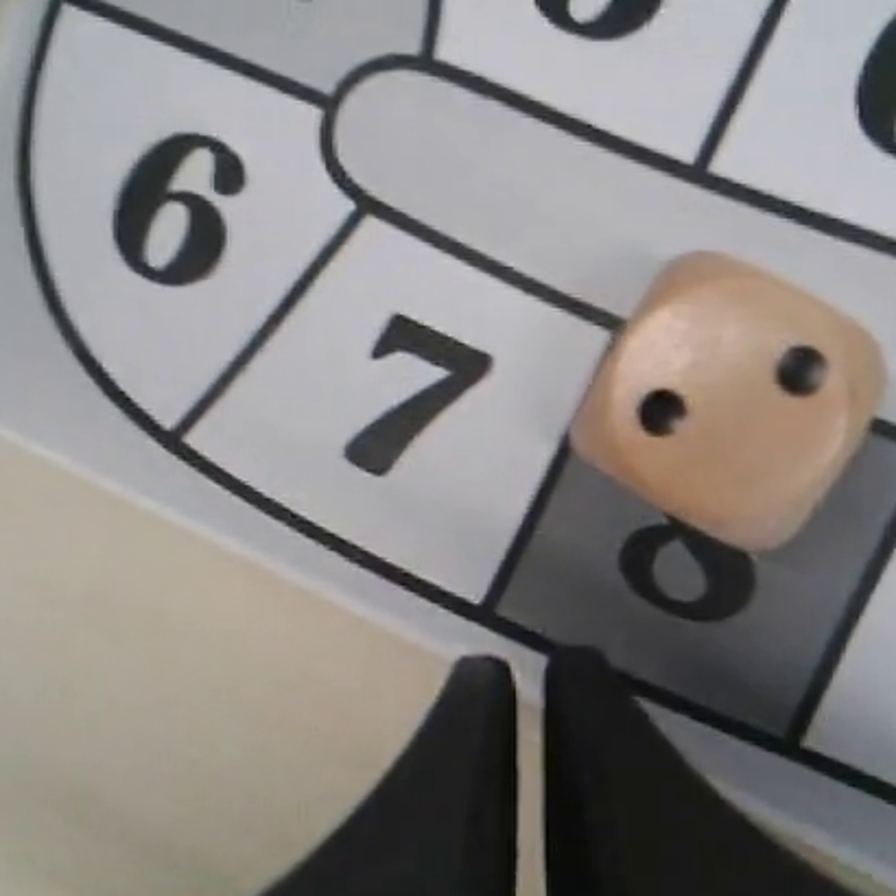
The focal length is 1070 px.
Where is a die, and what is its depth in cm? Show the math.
Position in the image: (728, 394)
Opposite edges: (623, 327), (843, 474)
Size in pixels = √((843 - 623)² + (474 - 327)²) = 265 px
Physical size ≈ 3.0 cm
Distance from the camera = focal length · physical size / size in pixels = 1070 · 3.0 / 265 = 12.1 cm
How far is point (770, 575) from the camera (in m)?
0.149
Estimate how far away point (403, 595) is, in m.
0.157
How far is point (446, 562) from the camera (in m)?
0.156
